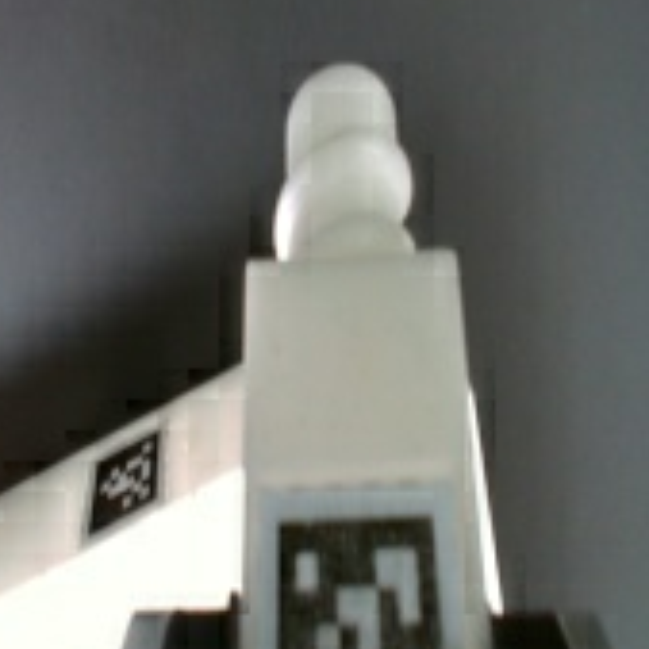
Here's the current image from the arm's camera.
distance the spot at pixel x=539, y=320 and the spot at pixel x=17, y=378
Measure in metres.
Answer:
Approx. 0.170 metres.
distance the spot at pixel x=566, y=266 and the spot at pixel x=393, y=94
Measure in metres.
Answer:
Approx. 0.073 metres.
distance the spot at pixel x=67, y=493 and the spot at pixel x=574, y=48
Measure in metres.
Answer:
Approx. 0.171 metres.
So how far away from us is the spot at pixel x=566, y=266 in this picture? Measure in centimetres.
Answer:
Approx. 20.7 centimetres.
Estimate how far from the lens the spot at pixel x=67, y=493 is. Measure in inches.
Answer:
Approx. 7.2 inches.
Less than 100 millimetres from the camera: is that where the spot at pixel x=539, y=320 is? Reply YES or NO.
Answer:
NO.
